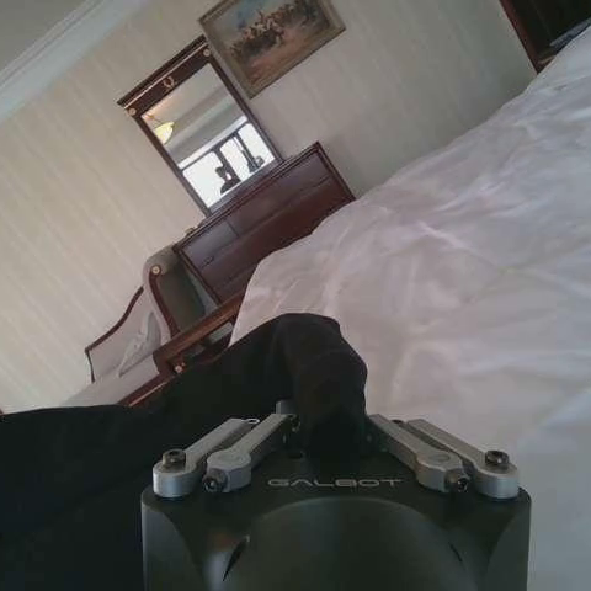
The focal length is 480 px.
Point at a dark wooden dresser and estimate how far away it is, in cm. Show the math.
Position in the image: (280, 209)
Edge pixels: (197, 277), (332, 165)
Size in the image = √((332 - 197)² + (277 - 165)²) = 175 px
True size ≈ 113.5 cm
Depth = focal length · true size / size in the image = 480 · 113.5 / 175 = 311.3 cm
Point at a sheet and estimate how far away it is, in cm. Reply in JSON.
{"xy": [510, 283], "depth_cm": 47.7}
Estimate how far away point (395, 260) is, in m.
0.761
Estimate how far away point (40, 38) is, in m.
3.173
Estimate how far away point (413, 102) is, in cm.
340.1
